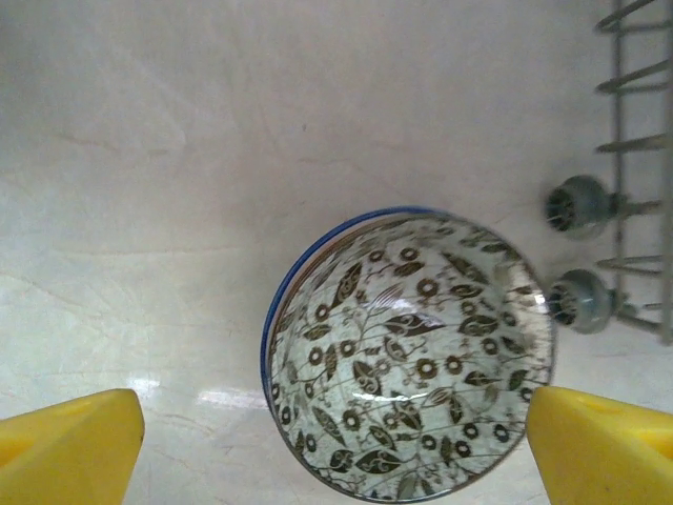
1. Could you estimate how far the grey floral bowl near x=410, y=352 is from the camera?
208 mm
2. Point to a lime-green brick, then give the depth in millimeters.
I can't spot any lime-green brick.
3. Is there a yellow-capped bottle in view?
No
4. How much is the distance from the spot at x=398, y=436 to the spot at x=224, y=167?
154 mm
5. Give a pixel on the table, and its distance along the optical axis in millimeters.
x=210, y=158, 205 mm
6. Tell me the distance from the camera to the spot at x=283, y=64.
208 mm
